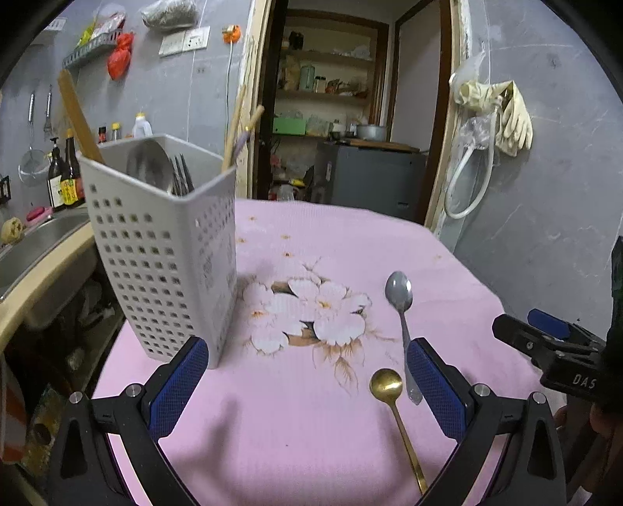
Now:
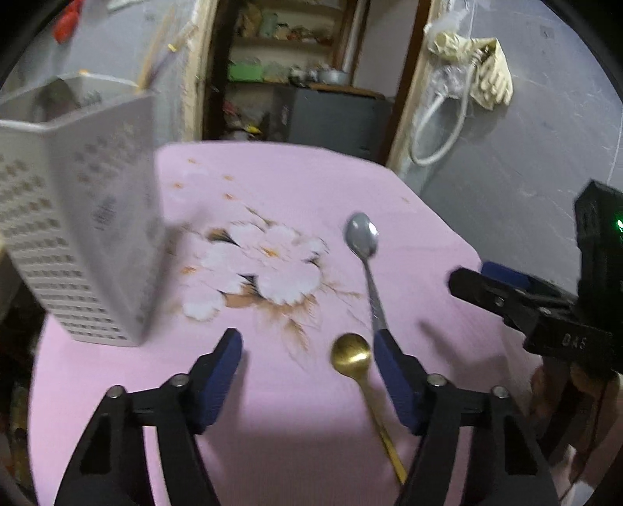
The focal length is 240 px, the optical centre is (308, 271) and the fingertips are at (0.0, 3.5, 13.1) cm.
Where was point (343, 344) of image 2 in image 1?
[381, 376]
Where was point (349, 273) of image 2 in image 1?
[388, 323]
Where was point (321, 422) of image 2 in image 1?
[360, 434]
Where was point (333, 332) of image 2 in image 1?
[373, 368]
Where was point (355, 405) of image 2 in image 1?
[387, 423]
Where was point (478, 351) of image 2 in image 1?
[495, 385]
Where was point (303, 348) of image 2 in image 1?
[349, 378]
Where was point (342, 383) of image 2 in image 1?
[379, 406]
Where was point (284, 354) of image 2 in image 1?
[335, 383]
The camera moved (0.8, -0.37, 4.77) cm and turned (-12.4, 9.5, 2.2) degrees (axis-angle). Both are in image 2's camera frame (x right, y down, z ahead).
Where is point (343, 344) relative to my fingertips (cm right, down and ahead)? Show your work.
Match in image 1: (381, 376)
Lens distortion: too large to triangulate
Estimated depth ~ 14.4 cm
Right of the camera ~ 2.2 cm
Down from the camera ~ 4.5 cm
Offset = (right, down, depth) - fingertips = (2.2, 4.5, 14.4) - (0.0, 3.5, 13.1) = (2.2, 1.0, 1.3) cm
Is that point where the fingertips would close? maybe
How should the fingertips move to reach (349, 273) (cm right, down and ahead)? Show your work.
Match in image 1: (388, 323)
Lens distortion: small
Without the rotation = (388, 323) rotated by (12.4, -9.5, -2.2) degrees = (345, 267)
Disparity in y = 267 - 273 = -6 px, too small to triangulate
Estimated depth ~ 20.3 cm
Right of the camera = (x - centre x) * depth / focal length = (349 - 308) * 20.3 / 240 = 3.5 cm
Down from the camera = (y - centre y) * depth / focal length = (273 - 271) * 20.3 / 240 = 0.2 cm
Offset = (right, down, depth) - fingertips = (3.5, 0.2, 20.3) - (0.0, 3.5, 13.1) = (3.5, -3.3, 7.2) cm
Is that point where the fingertips would close? no
